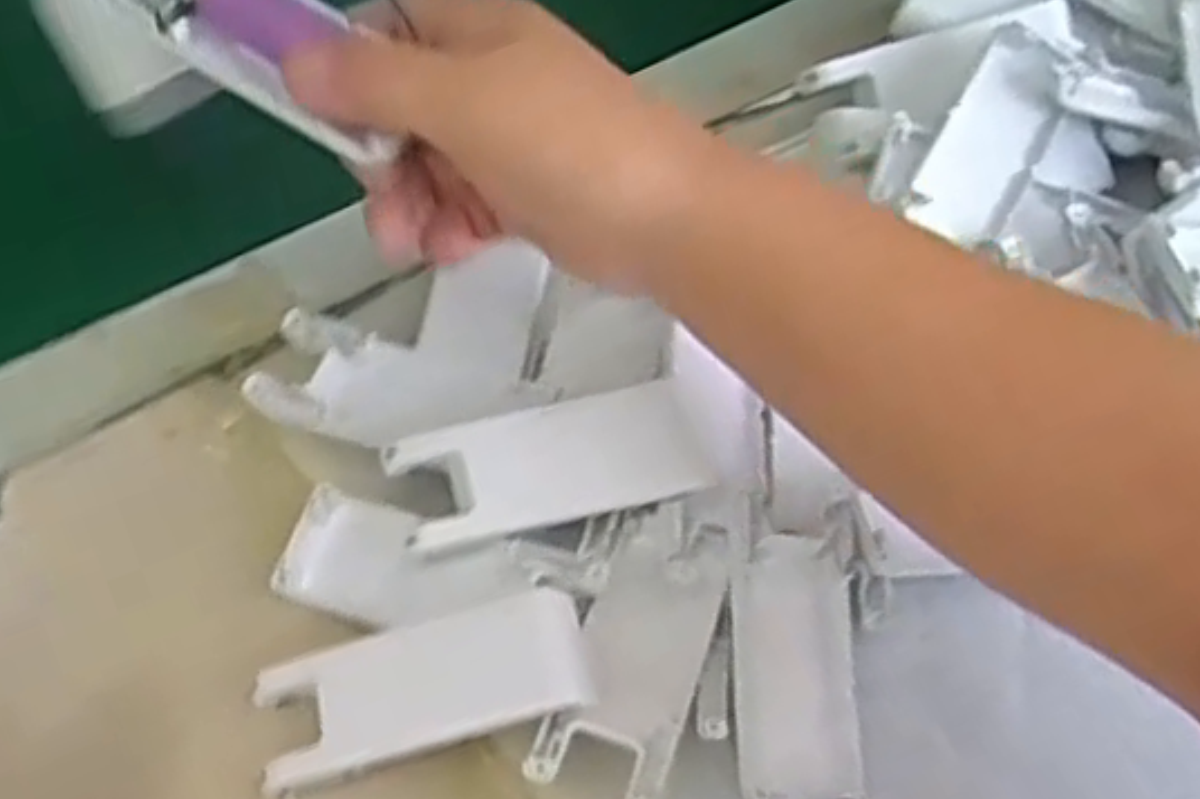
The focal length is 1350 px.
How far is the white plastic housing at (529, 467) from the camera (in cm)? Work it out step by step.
Edges: (411, 543), (714, 469)
True span ≈ 9.8 cm
Span in pixels = √((714 − 411)² + (543 − 469)²) = 312 px
Distance from the camera = focal length × true span ÷ span in pixels = 1350 × 9.8 ÷ 312 = 42.4 cm
